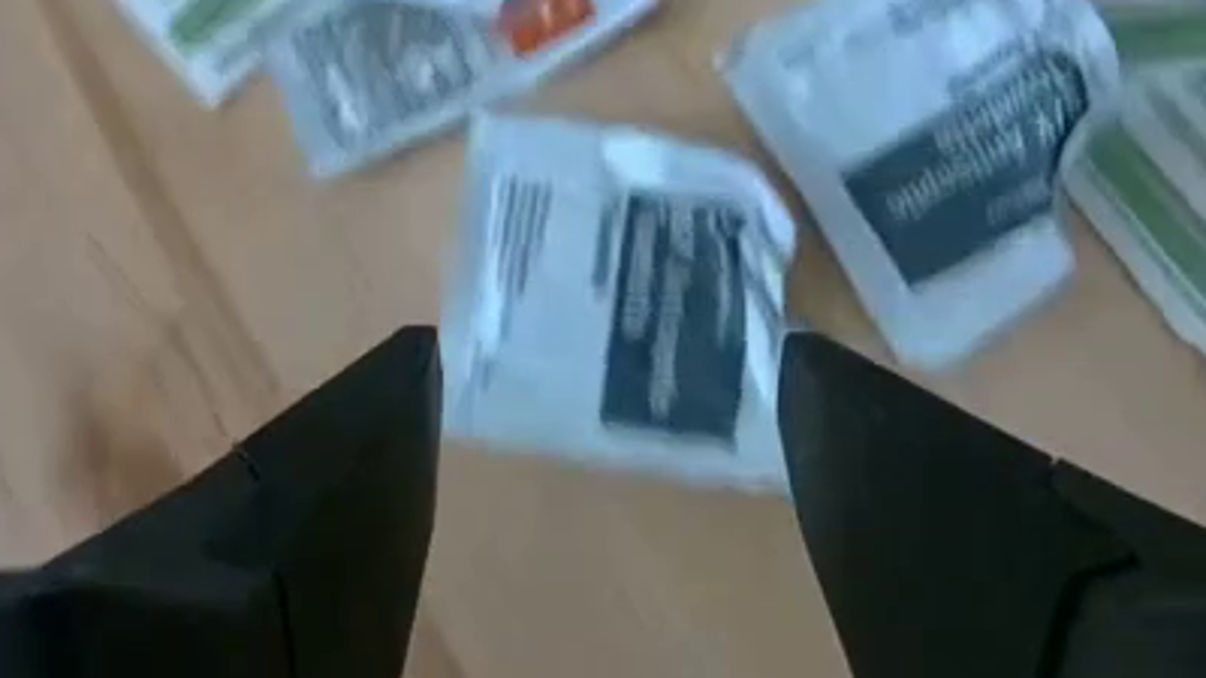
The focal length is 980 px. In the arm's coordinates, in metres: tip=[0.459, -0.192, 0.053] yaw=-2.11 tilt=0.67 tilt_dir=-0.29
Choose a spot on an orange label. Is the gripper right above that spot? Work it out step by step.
Orange label: pixel (547, 13)
Where the gripper would land: (660, 416)
Gap right in the picture ~ -0.016 m
Gap up in the picture ~ 0.064 m
Picture right, in the arm's axes = (cos(yaw), sin(yaw)) = (cos(-2.11), sin(-2.11)) = (-0.513, -0.858)
Picture up, in the arm's axes = (-sin(yaw), cos(yaw)) = (0.858, -0.513)
Move = gap right * picture right + gap up * picture up = -0.016 * (-0.513, -0.858) + 0.064 * (0.858, -0.513) = (0.063, -0.019) m
Target = tip + move = (0.459, -0.192) + (0.063, -0.019) = (0.522, -0.211) m
Distance to move = sqrt(0.063**2 + (-0.019)**2) = 0.066 m
Lined up (within 0.02 m)? 0.066 >= 0.02, so no
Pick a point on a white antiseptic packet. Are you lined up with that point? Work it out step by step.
White antiseptic packet: pixel (613, 296)
Where the gripper would land: (660, 416)
Gap right in the picture ~ -0.007 m
Gap up in the picture ~ 0.018 m
Picture right, in the arm's axes = (cos(yaw), sin(yaw)) = (cos(-2.11), sin(-2.11)) = (-0.513, -0.858)
Picture up, in the arm's axes = (-sin(yaw), cos(yaw)) = (0.858, -0.513)
Move = gap right * picture right + gap up * picture up = -0.007 * (-0.513, -0.858) + 0.018 * (0.858, -0.513) = (0.019, -0.003) m
Target = tip + move = (0.459, -0.192) + (0.019, -0.003) = (0.478, -0.195) m
Distance to move = sqrt(0.019**2 + (-0.003)**2) = 0.019 m
Lined up (within 0.02 m)? 0.019 < 0.02, so yes
